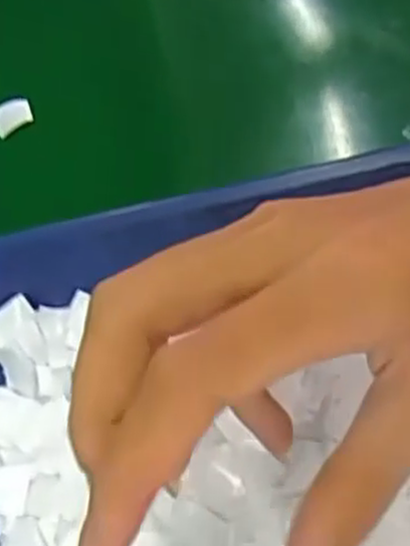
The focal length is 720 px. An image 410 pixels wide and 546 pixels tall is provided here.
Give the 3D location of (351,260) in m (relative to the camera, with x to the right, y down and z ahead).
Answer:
(0.034, -0.003, 0.164)

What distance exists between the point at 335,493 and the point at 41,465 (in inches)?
6.60

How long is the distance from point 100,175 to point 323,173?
0.44 metres

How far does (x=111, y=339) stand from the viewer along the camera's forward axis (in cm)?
17.9

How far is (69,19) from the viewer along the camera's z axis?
591 millimetres

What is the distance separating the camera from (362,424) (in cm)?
18.8

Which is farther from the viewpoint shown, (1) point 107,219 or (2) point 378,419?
(1) point 107,219

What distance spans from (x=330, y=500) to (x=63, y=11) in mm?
506

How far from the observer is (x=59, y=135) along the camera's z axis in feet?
2.25

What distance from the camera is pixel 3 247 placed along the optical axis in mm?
325

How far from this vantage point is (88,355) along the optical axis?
7.09 inches

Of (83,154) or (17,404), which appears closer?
(17,404)

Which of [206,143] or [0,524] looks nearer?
[0,524]

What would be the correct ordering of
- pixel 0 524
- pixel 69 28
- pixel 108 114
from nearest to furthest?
pixel 0 524 < pixel 69 28 < pixel 108 114

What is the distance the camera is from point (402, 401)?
18.5cm

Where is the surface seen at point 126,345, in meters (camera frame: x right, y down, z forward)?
(-0.018, 0.016, 0.179)

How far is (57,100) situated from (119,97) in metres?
0.06

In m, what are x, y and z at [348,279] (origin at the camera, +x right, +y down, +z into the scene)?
(0.032, 0.001, 0.162)

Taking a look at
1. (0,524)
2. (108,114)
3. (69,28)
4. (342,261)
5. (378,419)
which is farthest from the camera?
(108,114)

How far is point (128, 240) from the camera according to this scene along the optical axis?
326 mm

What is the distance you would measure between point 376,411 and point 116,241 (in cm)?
17.0

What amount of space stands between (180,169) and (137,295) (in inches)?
21.32

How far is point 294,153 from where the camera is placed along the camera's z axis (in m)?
0.70
